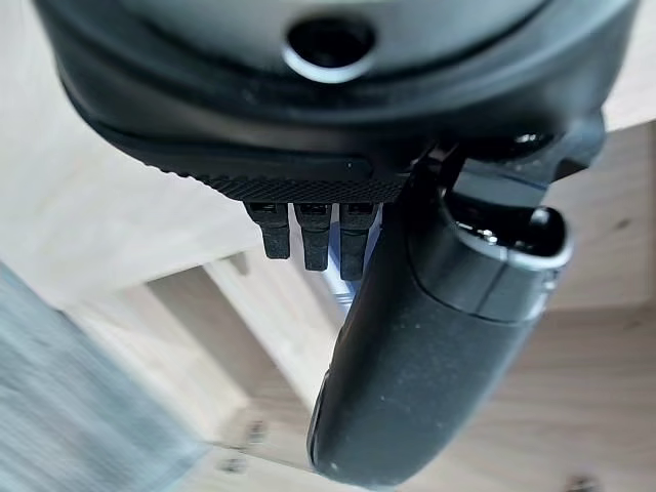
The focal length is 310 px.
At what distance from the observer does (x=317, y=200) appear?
83 mm

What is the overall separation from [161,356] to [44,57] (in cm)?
53.0

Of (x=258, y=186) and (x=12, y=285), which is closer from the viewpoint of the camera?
(x=258, y=186)

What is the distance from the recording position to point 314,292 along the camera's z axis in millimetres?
357

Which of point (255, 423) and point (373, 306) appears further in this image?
point (255, 423)

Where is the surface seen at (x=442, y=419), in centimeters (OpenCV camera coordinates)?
(2.4, 3.8, 7.3)

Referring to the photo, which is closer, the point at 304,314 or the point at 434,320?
the point at 434,320

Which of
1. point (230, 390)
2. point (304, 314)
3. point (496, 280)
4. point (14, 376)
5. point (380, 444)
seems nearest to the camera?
point (496, 280)

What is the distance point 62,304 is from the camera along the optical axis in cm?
50.5

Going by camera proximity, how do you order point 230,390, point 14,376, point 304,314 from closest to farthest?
point 304,314 → point 14,376 → point 230,390

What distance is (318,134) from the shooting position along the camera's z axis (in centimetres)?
5.2

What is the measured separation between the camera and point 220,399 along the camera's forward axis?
0.663 m

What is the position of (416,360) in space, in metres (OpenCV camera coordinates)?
(0.016, 0.022, 0.068)

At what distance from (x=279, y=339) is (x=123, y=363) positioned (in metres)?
0.426

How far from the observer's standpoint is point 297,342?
34.2 centimetres

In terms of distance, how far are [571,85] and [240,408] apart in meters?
0.757

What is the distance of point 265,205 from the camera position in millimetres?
123

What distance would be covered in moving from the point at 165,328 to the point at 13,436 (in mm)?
263

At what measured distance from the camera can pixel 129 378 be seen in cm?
60.7

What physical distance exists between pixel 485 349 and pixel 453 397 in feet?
0.049

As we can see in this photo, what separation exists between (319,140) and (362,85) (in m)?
0.011

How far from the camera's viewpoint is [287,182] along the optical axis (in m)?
0.072

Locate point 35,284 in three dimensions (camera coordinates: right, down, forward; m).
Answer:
(-0.480, 0.042, 0.482)
